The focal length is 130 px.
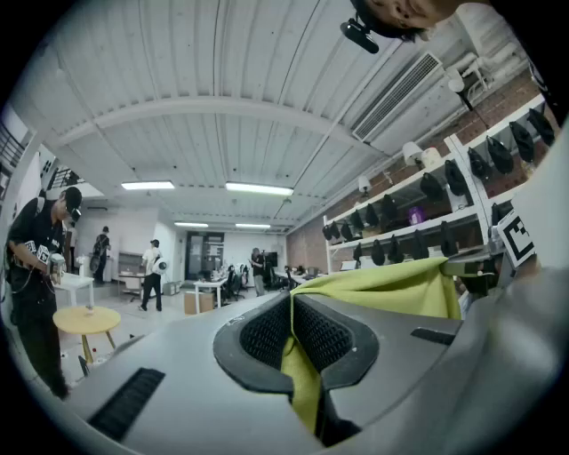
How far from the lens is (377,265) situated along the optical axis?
4.008 feet

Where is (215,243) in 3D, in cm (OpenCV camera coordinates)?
(-296.6, 67.4, 508.8)

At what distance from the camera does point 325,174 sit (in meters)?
2.541

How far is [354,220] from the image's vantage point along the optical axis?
1.511m

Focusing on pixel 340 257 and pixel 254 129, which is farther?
pixel 340 257

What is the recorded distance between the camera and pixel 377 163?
1.768m

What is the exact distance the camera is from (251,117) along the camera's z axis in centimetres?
135.6

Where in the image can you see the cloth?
(391, 289)

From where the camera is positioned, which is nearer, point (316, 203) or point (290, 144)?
point (290, 144)

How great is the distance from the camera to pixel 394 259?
1.019m

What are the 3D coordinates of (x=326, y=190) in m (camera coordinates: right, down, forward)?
(0.935, -0.878, 3.150)

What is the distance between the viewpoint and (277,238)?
5712mm

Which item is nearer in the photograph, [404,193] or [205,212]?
[404,193]

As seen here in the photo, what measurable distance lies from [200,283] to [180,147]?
104.45 inches

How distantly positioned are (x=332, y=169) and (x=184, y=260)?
6195mm

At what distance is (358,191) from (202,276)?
12.779 ft

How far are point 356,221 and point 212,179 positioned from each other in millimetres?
2685

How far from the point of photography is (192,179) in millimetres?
2341
